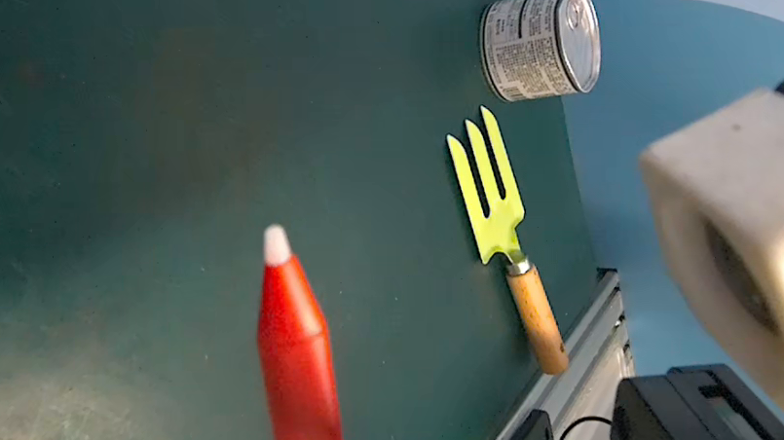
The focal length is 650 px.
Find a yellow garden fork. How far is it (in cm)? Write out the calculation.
Position in the image: (498, 224)
Endpoints: (469, 121), (541, 369)
Size in the image = √((541 - 469)² + (369 - 121)²) = 258 px
Actual size ≈ 18.0 cm
Distance = focal length × actual size / size in the image = 650 × 18.0 / 258 = 45.3 cm
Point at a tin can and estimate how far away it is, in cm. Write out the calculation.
Position in the image: (542, 25)
Endpoints: (481, 48), (599, 34)
Size in the image = √((599 - 481)² + (48 - 34)²) = 119 px
Actual size ≈ 8.8 cm
Distance = focal length × actual size / size in the image = 650 × 8.8 / 119 = 48.1 cm
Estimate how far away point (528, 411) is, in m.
0.479
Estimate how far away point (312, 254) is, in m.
0.322
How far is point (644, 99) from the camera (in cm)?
58.2
